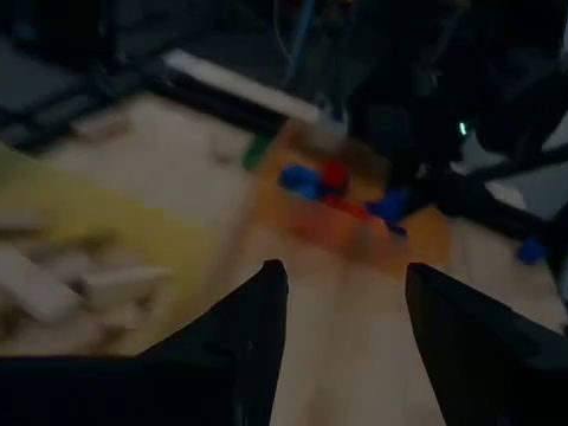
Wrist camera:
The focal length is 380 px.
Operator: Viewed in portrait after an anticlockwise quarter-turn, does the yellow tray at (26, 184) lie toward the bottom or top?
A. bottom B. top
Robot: A
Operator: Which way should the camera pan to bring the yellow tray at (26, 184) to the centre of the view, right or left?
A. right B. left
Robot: B
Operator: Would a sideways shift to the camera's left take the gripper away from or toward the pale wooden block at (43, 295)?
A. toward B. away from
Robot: A
